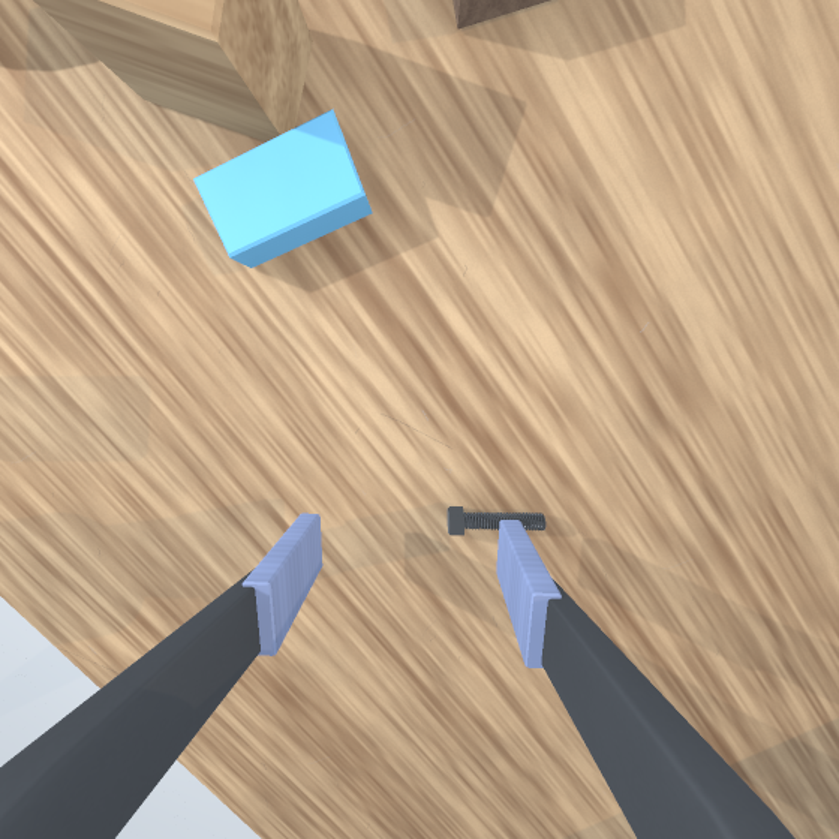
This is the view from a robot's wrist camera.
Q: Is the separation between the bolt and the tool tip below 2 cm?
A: No.
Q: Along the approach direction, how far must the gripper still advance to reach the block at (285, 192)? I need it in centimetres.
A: 0.7 cm.
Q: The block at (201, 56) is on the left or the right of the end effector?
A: Left.
